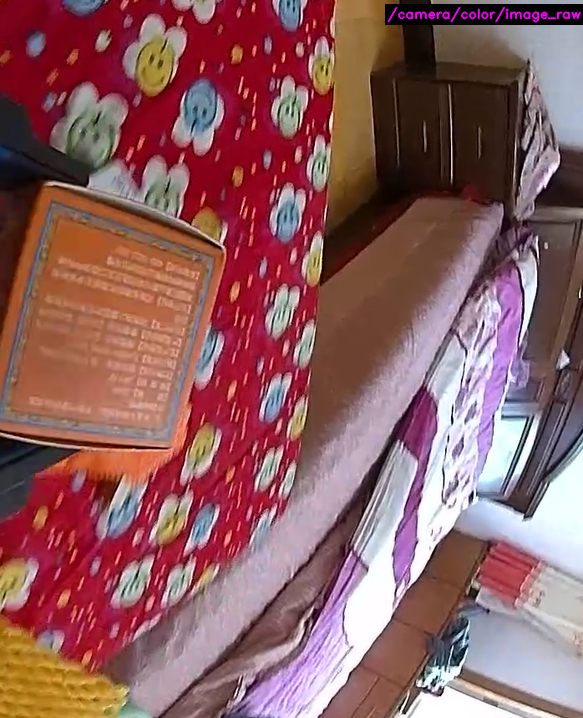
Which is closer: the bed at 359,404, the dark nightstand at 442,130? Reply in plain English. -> The bed, by the look of it.
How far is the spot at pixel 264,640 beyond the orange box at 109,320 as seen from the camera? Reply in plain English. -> It's 71.8 cm deeper.
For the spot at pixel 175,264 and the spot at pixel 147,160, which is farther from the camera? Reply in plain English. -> The spot at pixel 147,160 is the more distant one.
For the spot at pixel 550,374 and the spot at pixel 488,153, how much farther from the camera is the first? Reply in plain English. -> 65.7 cm farther.
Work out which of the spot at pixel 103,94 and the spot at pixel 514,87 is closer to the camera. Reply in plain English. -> Closer: the spot at pixel 103,94
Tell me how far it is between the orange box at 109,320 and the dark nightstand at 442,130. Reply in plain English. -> Approximately 169.8 cm.
